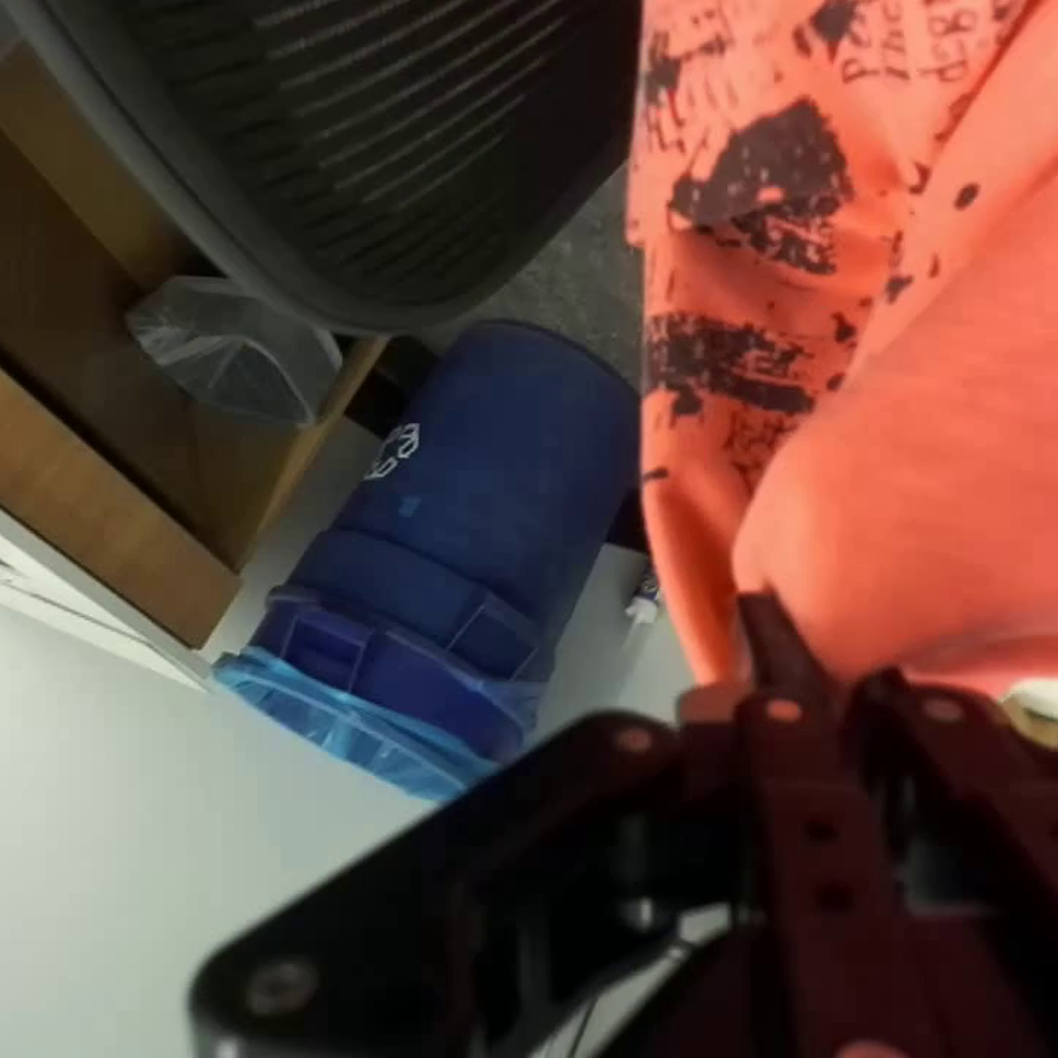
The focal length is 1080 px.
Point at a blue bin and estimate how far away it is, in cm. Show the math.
Position in the image: (485, 513)
Opposite edges: (333, 756), (614, 372)
Span in the image = √((614 - 333)² + (756 - 372)²) = 476 px
Real span ≈ 100.1 cm
Distance from the camera = focal length · real span / span in the image = 1080 · 100.1 / 476 = 227.1 cm
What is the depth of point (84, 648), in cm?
226.4
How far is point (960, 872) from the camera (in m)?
0.109
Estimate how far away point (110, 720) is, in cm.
224.4
